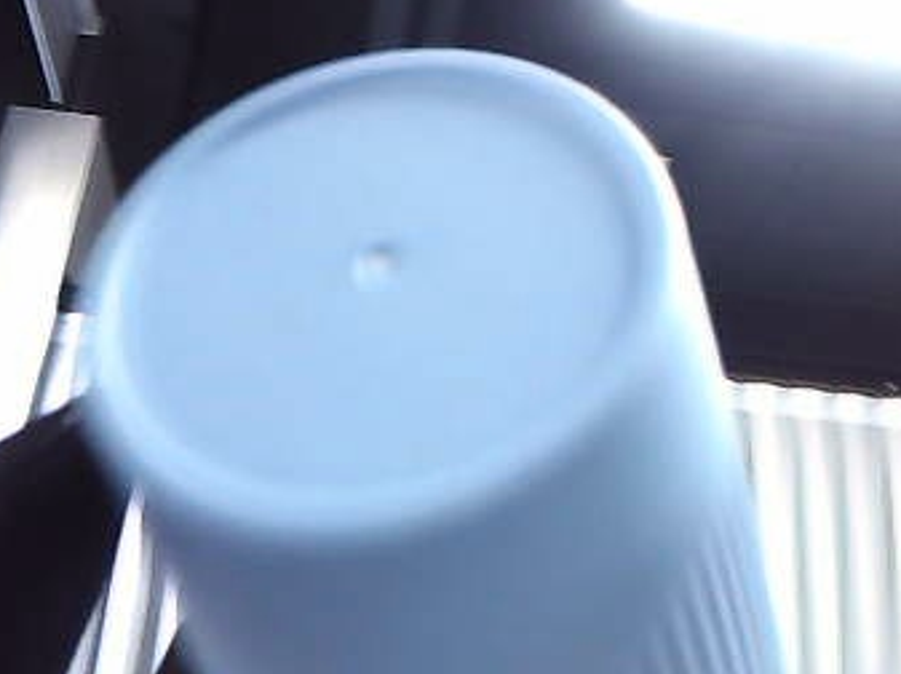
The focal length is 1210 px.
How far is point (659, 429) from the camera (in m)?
0.096
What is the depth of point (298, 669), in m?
0.095
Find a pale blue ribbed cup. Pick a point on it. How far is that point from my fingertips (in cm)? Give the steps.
Where the fingertips would meet: at (548, 410), depth: about 13.3 cm
Pale blue ribbed cup: at (426, 402), depth: about 9.3 cm
Forward = object depth - fingertip depth = 9.3 - 13.3 = -4.0 cm
Right of the fingertips: about -0.9 cm
Down from the fingertips: about -0.9 cm
Distance = sqrt(forward^2 + right^2 + down^2) = sqrt((-4.0)^2 + (-0.9)^2 + (-0.9)^2) = 4.2 cm
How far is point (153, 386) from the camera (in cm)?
9.6
